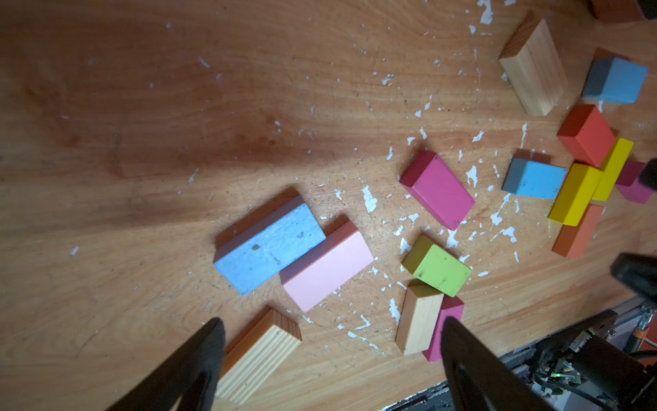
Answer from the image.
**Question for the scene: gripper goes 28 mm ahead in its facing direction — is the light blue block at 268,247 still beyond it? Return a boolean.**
True

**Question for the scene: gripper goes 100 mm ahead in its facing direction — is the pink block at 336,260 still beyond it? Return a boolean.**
False

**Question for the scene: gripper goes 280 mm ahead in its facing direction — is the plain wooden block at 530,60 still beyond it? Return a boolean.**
False

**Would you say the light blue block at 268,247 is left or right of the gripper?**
Left.

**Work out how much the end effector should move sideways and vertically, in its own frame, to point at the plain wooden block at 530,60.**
Right 13.9 cm, then up 9.6 cm.

